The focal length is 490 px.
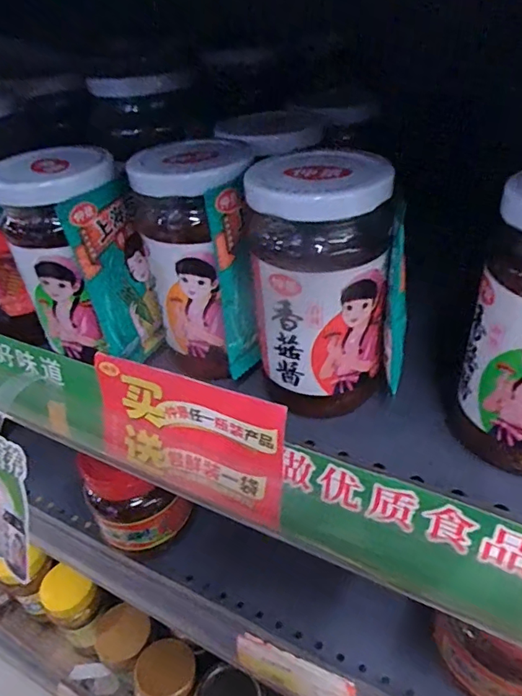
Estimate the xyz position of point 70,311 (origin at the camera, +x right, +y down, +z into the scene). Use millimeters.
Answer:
(-97, -19, 252)

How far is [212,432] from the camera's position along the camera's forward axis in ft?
0.787

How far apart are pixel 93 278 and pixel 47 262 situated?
0.97 inches

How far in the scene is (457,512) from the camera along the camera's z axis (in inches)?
7.47

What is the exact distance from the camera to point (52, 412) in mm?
290

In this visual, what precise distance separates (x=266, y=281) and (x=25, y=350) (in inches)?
6.40

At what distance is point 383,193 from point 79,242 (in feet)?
0.439

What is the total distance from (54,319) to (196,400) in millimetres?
89

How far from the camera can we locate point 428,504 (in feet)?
0.640

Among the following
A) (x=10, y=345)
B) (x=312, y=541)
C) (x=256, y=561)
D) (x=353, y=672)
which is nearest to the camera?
(x=312, y=541)

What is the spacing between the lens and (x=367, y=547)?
21.5cm

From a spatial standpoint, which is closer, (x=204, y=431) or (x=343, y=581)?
(x=204, y=431)

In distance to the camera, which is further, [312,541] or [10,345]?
[10,345]

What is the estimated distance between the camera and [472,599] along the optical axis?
7.67 inches

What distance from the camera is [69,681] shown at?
0.691m

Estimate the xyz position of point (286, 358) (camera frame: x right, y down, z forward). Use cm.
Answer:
(1.2, 0.5, 22.7)

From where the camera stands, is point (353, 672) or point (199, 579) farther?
point (199, 579)

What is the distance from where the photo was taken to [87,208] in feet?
0.731

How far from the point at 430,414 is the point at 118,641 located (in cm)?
58.6

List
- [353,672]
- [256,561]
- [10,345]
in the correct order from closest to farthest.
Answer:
[10,345] → [353,672] → [256,561]

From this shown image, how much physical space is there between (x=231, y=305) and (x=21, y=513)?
15.0 cm

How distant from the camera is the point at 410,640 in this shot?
35.6cm

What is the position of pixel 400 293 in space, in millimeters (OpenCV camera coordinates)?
(58, -23, 206)
